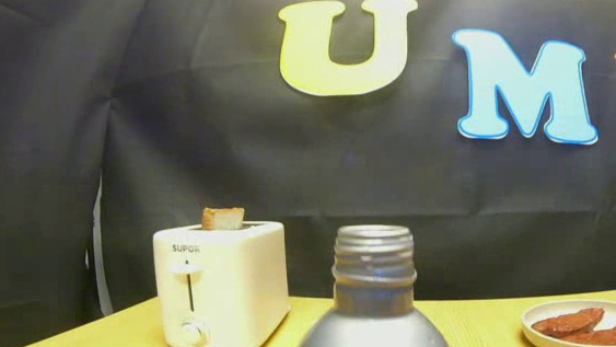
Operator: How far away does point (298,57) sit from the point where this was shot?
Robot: Approx. 77.6 centimetres.
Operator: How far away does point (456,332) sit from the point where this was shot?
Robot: Approx. 37.7 centimetres.
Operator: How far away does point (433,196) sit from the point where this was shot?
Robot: Approx. 65.5 centimetres.
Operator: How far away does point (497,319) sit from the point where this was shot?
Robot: Approx. 41.0 centimetres.
